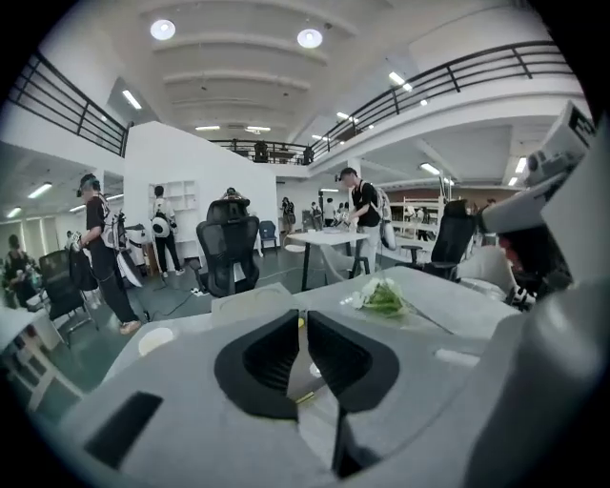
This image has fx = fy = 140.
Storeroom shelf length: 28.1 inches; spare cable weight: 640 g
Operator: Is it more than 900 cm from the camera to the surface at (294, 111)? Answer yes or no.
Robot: no
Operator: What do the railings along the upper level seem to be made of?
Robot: Dark painted metal
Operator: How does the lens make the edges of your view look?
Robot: Curved, with dark corners
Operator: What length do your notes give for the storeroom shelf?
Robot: The storeroom shelf is listed as 28.1 inches long.
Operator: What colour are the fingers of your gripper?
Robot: Black
